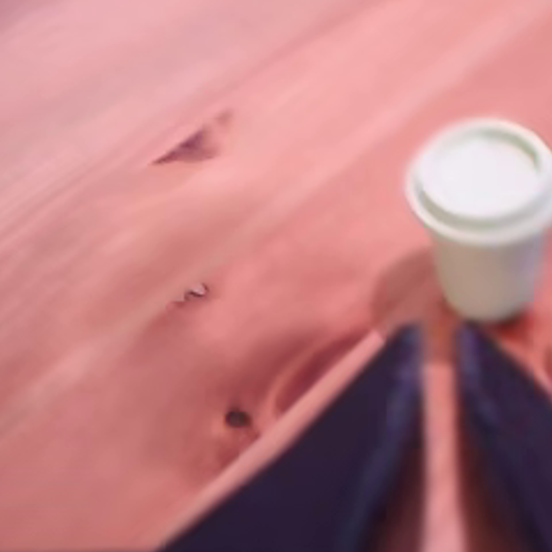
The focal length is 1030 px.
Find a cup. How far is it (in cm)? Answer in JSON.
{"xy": [486, 185], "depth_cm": 23.5}
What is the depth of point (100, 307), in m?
0.270
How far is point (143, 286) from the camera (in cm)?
27.4
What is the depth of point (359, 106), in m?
0.321
